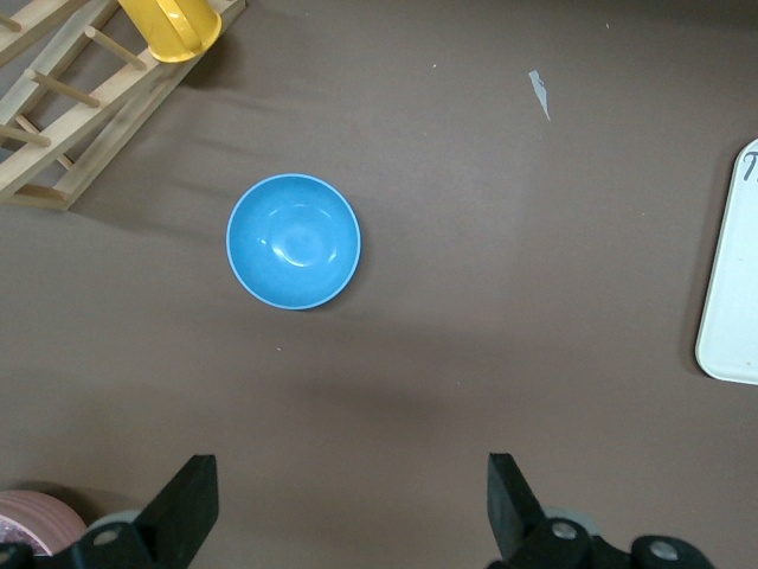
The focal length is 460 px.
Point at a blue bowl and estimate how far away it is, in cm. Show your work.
Pixel: (293, 240)
Opposite edges: (226, 242), (361, 242)
Apparent size = 361 − 226 = 135 px
Physical size ≈ 13.6 cm
Distance = focal length × physical size / apparent size = 460 × 13.6 / 135 = 46.3 cm
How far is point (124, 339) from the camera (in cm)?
52.8
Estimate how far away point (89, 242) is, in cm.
51.9
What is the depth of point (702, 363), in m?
0.505
